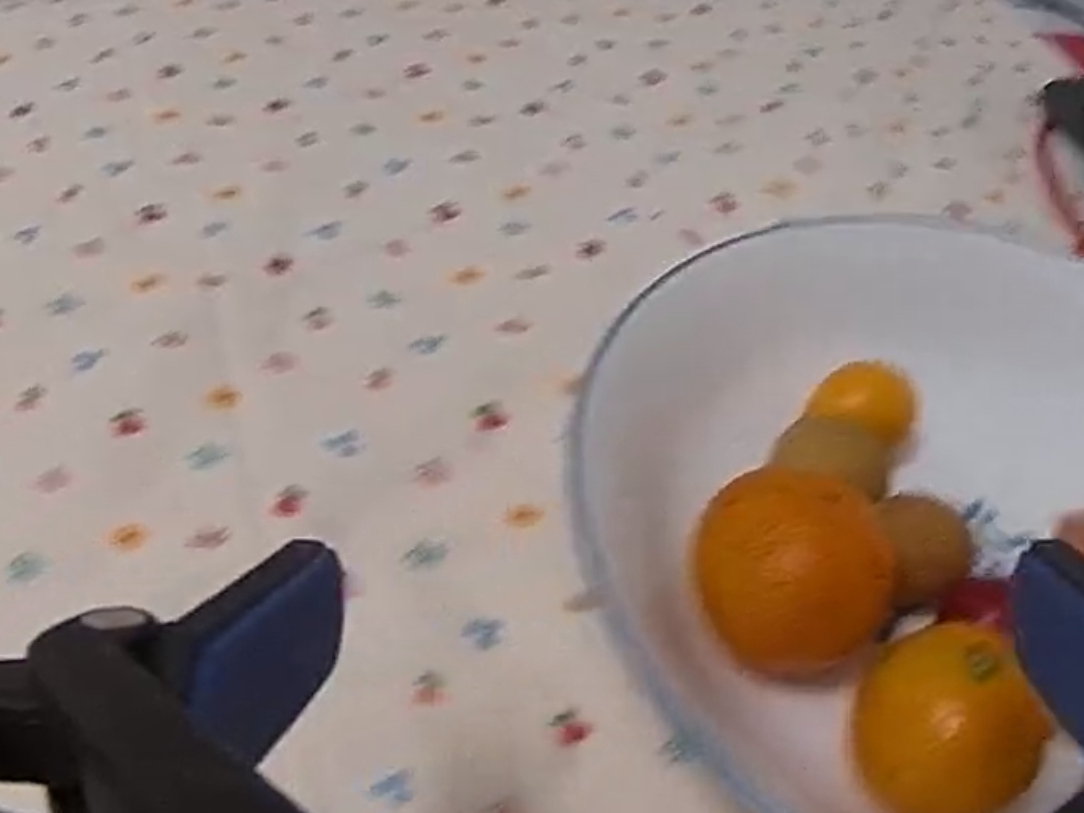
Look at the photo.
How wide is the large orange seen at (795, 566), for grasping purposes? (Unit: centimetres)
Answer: Just about 3.7cm.
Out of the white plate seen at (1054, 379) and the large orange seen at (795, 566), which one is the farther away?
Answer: The white plate, by depth.
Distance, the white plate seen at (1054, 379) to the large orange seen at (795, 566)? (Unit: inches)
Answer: About 5.0in apart.
